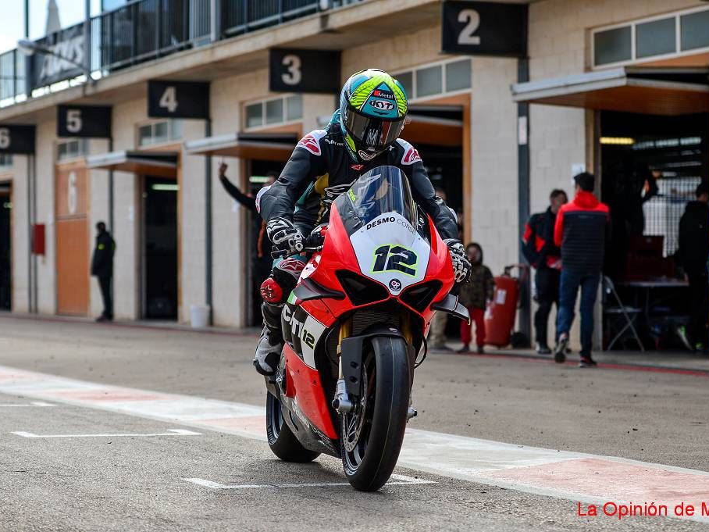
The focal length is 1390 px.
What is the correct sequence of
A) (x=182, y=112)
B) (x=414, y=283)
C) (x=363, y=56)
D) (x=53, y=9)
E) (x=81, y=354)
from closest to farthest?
(x=414, y=283), (x=81, y=354), (x=363, y=56), (x=182, y=112), (x=53, y=9)

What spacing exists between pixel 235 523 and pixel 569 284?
9640mm

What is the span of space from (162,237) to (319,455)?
21.0 m

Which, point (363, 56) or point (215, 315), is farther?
point (215, 315)

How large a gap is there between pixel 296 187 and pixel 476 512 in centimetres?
188

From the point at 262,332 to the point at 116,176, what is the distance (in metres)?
22.1

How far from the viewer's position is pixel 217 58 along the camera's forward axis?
22.9 meters

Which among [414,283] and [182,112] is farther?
[182,112]

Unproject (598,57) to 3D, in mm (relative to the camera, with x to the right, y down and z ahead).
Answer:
(2957, -2526, 16816)

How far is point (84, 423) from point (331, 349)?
3510 mm

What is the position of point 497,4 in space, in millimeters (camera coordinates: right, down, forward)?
(1817, -3317, 17608)

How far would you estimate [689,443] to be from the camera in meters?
8.27

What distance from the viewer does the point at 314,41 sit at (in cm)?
2068

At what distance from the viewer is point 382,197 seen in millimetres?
6214

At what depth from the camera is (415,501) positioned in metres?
6.04

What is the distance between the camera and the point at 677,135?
2011cm

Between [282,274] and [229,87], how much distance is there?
61.0 feet

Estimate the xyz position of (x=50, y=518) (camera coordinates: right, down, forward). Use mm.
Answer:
(-1229, 1019, 5629)

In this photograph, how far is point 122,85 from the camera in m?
26.2

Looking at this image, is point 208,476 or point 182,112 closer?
point 208,476

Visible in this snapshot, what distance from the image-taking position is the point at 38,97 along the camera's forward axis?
29.9 metres

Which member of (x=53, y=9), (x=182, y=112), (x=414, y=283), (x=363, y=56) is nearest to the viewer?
(x=414, y=283)

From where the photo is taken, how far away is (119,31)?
1096 inches
